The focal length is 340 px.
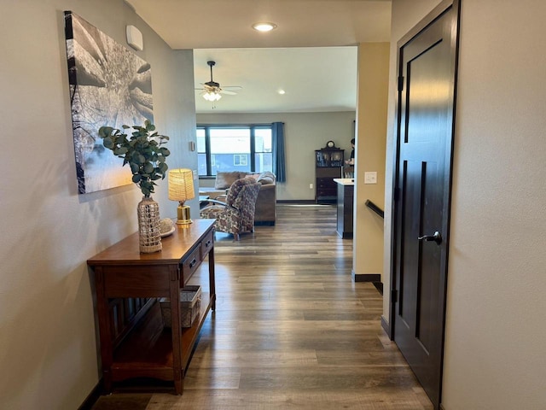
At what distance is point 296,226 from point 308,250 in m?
1.66

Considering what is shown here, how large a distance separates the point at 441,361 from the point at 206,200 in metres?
4.65

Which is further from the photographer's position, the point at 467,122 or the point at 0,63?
the point at 467,122

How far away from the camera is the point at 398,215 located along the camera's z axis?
235 cm

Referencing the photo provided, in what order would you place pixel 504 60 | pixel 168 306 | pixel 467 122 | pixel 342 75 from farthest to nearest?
pixel 342 75 → pixel 168 306 → pixel 467 122 → pixel 504 60

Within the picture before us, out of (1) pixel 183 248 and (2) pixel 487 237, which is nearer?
(2) pixel 487 237

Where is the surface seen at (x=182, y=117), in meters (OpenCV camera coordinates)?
(-0.93, -0.90, 3.52)

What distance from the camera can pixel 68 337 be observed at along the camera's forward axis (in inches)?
65.4

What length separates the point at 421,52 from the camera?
6.30ft

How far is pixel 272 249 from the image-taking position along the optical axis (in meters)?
4.97

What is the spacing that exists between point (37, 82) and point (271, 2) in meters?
1.59

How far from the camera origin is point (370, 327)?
2.70 meters

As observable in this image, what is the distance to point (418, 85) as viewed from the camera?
1987 mm

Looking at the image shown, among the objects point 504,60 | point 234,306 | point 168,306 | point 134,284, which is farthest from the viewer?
point 234,306

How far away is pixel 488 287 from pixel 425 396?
0.95 metres

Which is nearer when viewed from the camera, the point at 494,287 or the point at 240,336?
the point at 494,287

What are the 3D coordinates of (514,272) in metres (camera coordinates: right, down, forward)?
(0.84, 0.23, 1.19)

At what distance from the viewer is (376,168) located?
11.6 ft

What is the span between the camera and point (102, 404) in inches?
74.2

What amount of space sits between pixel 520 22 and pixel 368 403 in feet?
6.13

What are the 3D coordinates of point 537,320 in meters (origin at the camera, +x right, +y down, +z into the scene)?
(0.84, 0.37, 1.08)

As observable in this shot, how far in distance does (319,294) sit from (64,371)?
226 centimetres

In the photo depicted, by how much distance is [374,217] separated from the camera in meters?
3.56
